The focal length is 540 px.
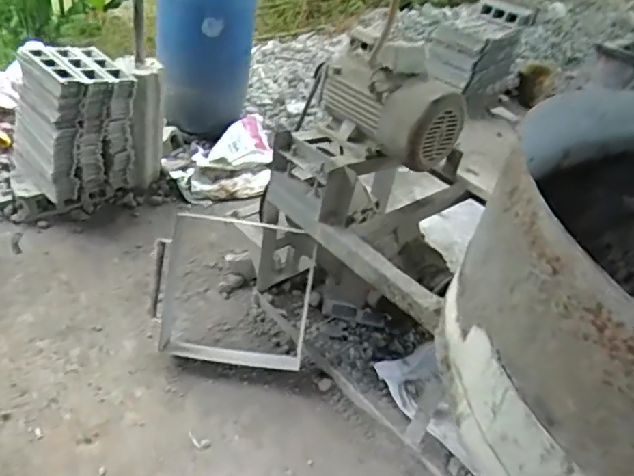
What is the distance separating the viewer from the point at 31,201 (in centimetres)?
226.0

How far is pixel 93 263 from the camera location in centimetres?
214.9

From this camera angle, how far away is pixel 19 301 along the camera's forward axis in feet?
6.39

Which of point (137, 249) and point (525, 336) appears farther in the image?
point (137, 249)

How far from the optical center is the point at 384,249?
1800 millimetres

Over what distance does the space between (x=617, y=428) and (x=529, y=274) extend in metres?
0.26

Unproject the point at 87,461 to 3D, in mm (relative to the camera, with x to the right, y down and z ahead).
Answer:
(-638, 621, 1496)

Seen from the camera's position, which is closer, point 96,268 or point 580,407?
point 580,407

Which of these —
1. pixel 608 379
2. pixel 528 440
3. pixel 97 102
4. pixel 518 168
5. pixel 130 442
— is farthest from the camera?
pixel 97 102

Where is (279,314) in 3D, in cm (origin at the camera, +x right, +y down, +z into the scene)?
(-14.2, 28.9, 201.9)

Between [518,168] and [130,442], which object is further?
[130,442]

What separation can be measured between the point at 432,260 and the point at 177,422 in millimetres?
945

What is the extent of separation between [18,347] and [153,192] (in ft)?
3.28

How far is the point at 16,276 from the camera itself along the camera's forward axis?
6.691 feet

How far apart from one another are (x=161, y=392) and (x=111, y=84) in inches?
47.17

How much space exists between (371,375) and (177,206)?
1.27m

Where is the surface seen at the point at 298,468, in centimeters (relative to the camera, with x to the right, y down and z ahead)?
(-5.3, 67.0, 156.1)

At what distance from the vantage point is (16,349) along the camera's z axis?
1.79m

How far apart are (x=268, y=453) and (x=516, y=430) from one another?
0.88 metres

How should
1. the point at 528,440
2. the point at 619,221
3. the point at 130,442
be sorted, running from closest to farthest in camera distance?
the point at 528,440 < the point at 619,221 < the point at 130,442

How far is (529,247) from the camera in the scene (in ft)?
2.91

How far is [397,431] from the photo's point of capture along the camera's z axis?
168.2 centimetres

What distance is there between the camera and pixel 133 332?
1880 millimetres
